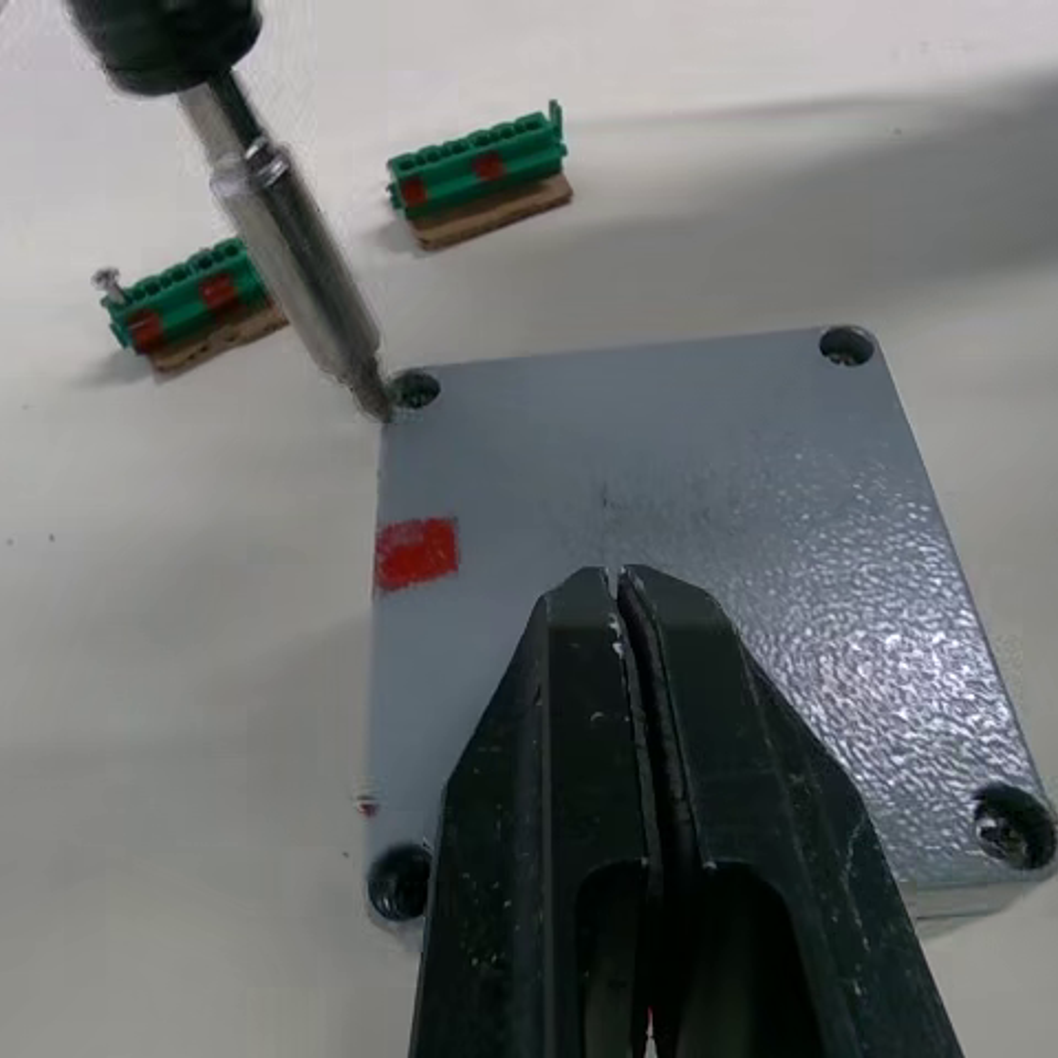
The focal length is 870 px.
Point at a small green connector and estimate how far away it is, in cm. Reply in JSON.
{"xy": [448, 175], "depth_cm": 20.6}
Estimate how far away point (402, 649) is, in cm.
9.9
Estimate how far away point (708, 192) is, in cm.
21.4
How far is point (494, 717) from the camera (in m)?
0.071
